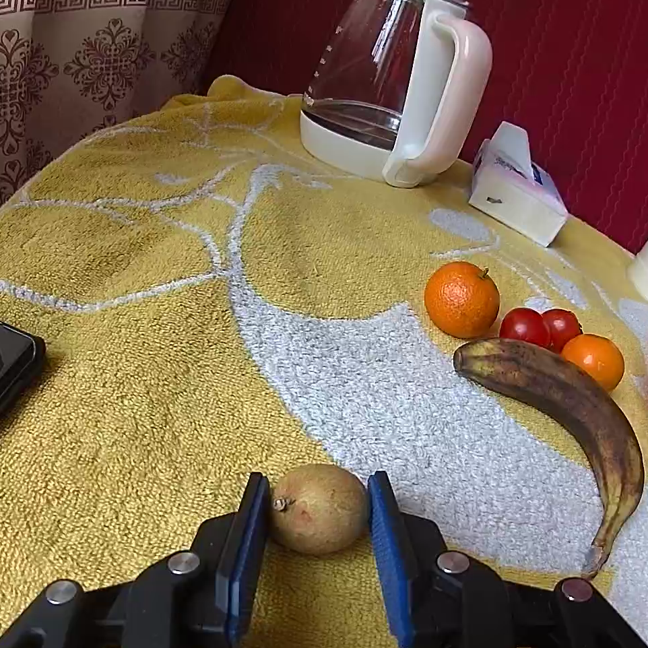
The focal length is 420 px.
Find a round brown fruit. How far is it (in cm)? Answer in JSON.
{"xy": [320, 508], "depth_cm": 10.8}
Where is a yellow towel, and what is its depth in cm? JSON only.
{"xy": [161, 366], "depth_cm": 14.5}
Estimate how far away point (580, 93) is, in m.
0.602
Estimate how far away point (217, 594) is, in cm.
7.0
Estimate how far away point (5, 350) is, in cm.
11.8
